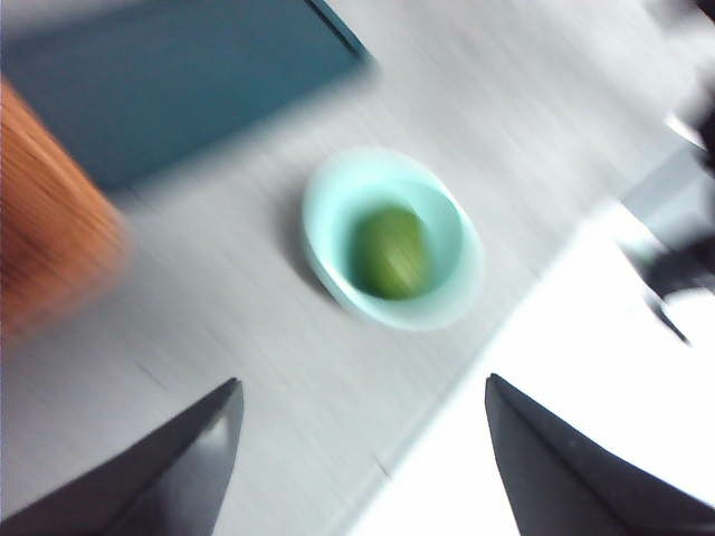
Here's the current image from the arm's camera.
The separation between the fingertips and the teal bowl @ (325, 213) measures twenty-five centimetres.
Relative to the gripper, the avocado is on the right.
